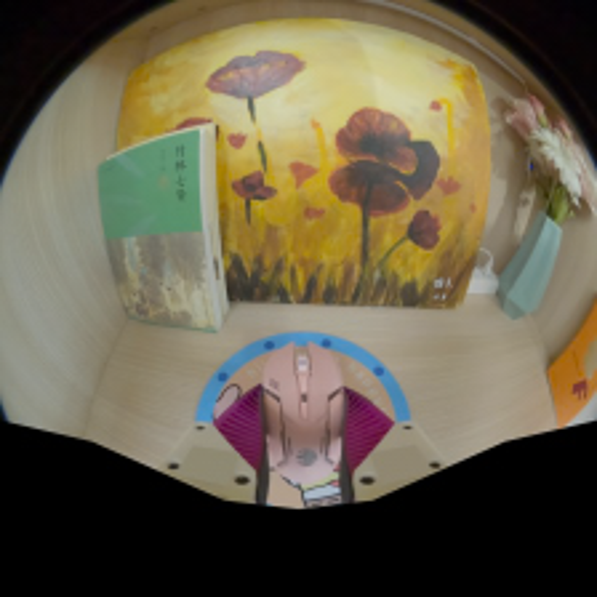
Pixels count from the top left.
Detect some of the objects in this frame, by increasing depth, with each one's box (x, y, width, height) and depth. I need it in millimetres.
1. green book: [99, 123, 130, 207], 197 mm
2. white power adapter: [466, 248, 32, 45], 311 mm

